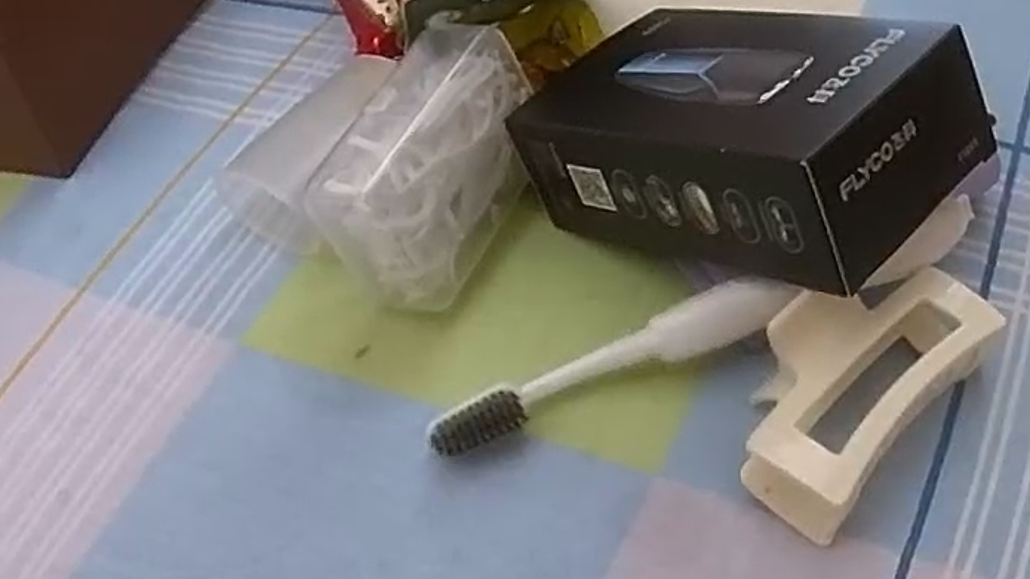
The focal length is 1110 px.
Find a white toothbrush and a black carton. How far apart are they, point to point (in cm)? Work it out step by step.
White toothbrush: pixel (735, 311), depth ~ 31.5 cm
Black carton: pixel (768, 144), depth ~ 27.3 cm
Offset across the image ~ 4.0 cm
Depth offset = 31.5 - 27.3 = 4.2 cm
Straight-line distance = sqrt(offset across the image**2 + depth offset**2) = sqrt(4.0**2 + 4.2**2) = 5.8 cm
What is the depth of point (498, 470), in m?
0.318
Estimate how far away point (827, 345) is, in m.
0.298
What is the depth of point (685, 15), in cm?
36.0
